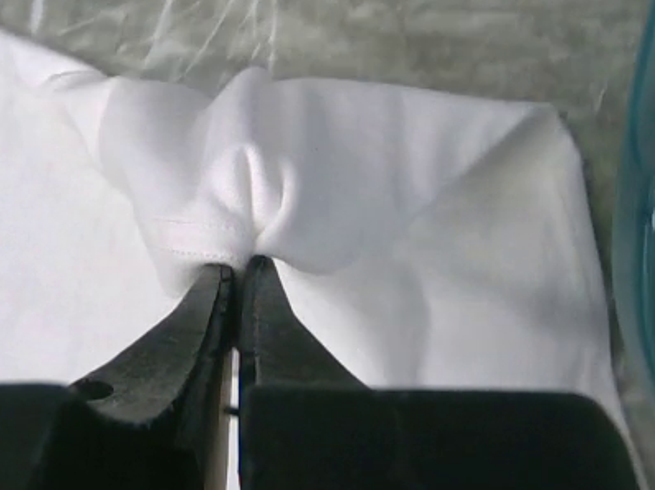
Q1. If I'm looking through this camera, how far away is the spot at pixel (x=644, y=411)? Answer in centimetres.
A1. 24 centimetres

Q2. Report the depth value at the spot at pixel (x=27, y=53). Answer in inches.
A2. 10 inches

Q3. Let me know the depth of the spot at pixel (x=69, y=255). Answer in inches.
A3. 11 inches

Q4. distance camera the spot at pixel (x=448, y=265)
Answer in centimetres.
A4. 24 centimetres

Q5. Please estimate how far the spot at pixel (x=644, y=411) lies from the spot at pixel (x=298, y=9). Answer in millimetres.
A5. 191 millimetres

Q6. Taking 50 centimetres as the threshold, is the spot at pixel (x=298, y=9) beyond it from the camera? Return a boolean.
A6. false

